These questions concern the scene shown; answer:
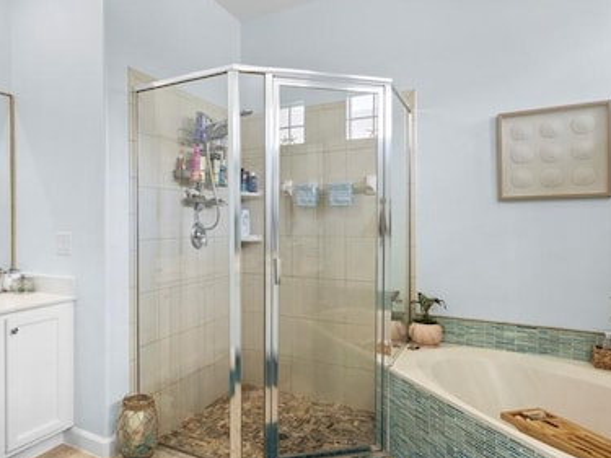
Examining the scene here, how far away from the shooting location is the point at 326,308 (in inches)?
102

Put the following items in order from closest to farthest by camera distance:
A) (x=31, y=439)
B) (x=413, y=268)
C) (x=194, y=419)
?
(x=31, y=439) → (x=194, y=419) → (x=413, y=268)

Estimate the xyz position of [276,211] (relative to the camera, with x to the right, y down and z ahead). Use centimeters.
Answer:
(-16, -9, 226)

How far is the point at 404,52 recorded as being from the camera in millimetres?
2985

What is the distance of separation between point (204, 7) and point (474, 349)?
268 centimetres

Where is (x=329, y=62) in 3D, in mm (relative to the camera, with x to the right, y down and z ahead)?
(139, -1109, 3178)

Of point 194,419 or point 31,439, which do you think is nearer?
point 31,439

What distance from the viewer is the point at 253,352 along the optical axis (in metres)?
2.25

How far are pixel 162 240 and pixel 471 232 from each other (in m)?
1.76

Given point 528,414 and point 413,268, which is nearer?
point 528,414

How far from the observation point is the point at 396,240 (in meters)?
2.74

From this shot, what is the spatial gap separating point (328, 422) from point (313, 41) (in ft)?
7.93

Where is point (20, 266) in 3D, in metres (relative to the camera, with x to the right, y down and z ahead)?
(-1.63, 0.22, 2.42)

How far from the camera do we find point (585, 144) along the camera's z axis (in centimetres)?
265

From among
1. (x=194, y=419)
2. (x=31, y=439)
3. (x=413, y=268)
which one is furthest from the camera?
(x=413, y=268)

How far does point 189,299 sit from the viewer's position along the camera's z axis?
246 cm

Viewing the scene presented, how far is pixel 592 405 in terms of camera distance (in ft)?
7.87

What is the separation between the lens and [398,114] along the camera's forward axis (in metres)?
2.77

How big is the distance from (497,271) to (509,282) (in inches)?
3.2

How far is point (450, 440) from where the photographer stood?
2.07 meters

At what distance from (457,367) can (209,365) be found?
1307mm

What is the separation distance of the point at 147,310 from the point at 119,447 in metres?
0.69

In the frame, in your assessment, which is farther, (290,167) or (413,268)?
(413,268)
